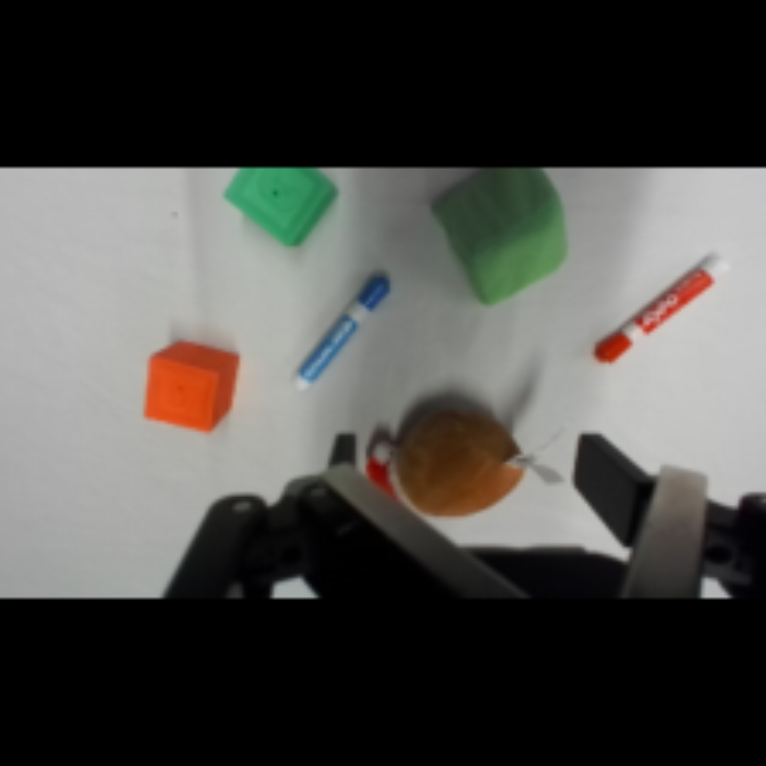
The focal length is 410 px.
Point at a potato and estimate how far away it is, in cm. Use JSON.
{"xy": [456, 453], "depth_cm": 33.2}
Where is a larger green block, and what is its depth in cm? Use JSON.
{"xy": [497, 234], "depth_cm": 31.8}
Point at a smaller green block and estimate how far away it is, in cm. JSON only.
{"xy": [282, 203], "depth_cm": 29.6}
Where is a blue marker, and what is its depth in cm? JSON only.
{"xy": [343, 329], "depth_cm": 35.5}
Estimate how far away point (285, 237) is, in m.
0.307
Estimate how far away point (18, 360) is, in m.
0.375
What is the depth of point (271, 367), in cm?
38.2
